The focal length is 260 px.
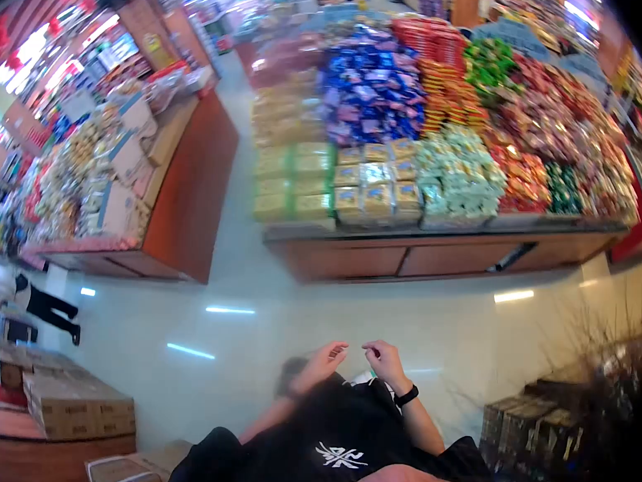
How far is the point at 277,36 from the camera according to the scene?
84.0cm

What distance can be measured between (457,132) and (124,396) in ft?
9.556

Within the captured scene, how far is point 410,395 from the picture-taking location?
1.537ft

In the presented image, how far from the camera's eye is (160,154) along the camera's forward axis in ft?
4.148

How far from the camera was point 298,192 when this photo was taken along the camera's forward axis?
801 mm

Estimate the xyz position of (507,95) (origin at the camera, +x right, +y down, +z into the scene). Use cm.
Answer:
(81.1, -60.9, 72.9)

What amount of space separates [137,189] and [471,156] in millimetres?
1518

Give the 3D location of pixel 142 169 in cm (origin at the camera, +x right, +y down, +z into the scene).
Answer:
(-96.8, -40.3, 110.8)

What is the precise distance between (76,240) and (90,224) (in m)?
0.353

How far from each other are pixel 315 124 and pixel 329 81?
16.9 cm

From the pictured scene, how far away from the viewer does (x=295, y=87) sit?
805 millimetres

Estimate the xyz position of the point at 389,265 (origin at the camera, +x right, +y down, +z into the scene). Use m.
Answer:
(0.353, 0.122, 1.269)

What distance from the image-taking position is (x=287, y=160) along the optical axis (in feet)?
2.643

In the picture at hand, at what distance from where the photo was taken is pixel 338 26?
0.805 meters

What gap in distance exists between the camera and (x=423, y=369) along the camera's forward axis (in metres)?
1.765

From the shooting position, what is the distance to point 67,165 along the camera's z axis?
856mm
